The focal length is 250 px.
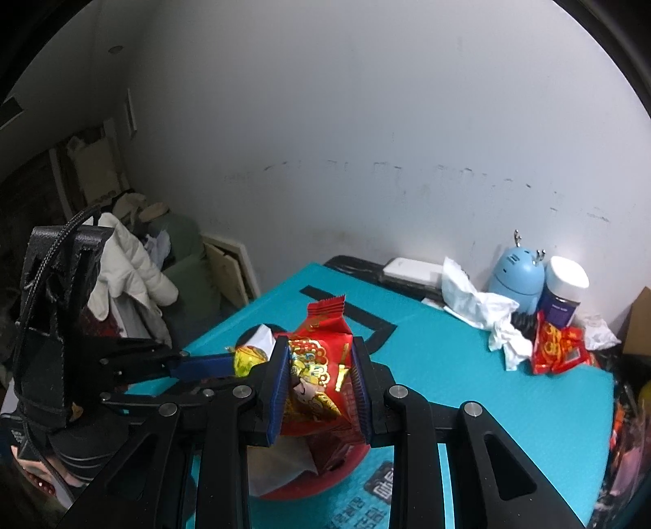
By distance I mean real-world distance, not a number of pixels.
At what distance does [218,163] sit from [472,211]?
738 mm

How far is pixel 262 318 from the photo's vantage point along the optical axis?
37.9cm

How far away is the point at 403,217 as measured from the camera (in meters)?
0.41

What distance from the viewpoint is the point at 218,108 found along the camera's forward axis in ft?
1.86

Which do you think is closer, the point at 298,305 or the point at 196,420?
the point at 196,420

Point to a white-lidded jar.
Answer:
[565,289]

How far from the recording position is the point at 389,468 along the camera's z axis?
17.9 cm

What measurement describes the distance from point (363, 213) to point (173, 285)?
712mm

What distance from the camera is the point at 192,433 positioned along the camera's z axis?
0.06 meters

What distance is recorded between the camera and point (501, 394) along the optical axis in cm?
20.5

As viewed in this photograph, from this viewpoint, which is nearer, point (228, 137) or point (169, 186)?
point (228, 137)

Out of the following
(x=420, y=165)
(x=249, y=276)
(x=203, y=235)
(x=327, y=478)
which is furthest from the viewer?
(x=203, y=235)

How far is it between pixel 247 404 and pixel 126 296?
706 millimetres

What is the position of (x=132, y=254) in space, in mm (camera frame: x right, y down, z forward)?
(-585, -72, 615)

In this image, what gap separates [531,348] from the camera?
0.22m

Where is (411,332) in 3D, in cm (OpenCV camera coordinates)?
(12.2, 7.3, 31.4)

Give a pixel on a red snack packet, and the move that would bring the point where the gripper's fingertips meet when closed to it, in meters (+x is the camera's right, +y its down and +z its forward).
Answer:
[321, 362], offset (-0.001, 0.001, -0.023)

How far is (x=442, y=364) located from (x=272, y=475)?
22.7 cm

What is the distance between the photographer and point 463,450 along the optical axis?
0.168 feet
